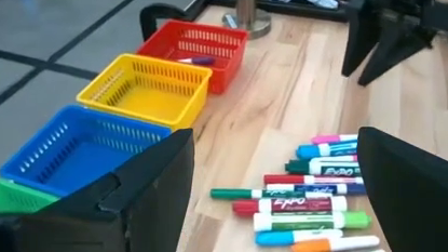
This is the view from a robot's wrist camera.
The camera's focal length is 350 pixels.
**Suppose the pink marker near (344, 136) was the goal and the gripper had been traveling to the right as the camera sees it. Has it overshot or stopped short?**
Stopped short

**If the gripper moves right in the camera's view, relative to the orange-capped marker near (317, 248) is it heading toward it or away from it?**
Toward it

